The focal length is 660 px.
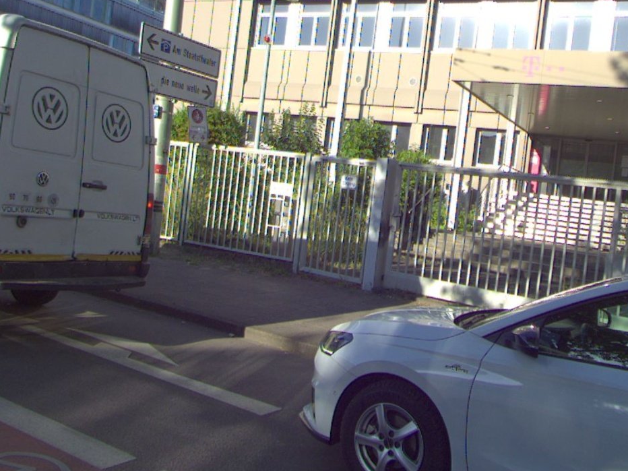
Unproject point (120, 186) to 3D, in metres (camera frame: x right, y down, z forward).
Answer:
(-1.82, -0.45, 6.40)

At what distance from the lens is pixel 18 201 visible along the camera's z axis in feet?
18.1

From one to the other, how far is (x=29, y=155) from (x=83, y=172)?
552 mm

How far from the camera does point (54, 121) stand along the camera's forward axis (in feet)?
18.8

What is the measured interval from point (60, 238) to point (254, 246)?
6596mm

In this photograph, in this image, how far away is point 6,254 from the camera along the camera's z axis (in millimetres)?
5415

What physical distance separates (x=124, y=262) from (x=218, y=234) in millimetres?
6190

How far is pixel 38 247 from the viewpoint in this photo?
5.72 metres

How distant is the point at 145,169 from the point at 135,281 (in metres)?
1.06

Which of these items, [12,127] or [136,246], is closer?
[12,127]

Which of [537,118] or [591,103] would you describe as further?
[537,118]

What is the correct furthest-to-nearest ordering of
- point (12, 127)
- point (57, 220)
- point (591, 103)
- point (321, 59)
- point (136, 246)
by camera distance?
point (321, 59) > point (591, 103) > point (136, 246) > point (57, 220) > point (12, 127)

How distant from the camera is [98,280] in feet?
20.2

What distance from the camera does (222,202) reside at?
12333 mm

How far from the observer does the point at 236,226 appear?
12959mm

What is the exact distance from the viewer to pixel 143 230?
6.63 m

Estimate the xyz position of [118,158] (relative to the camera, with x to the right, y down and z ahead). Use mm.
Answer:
(-1815, -704, 6337)

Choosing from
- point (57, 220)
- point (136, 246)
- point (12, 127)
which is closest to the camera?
point (12, 127)

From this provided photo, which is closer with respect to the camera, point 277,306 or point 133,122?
point 133,122

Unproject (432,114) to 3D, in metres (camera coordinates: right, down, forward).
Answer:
(5.09, -4.95, 27.85)

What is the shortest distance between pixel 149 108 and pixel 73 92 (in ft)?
2.90

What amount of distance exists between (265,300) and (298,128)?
1749 cm

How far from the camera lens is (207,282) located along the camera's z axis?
977cm
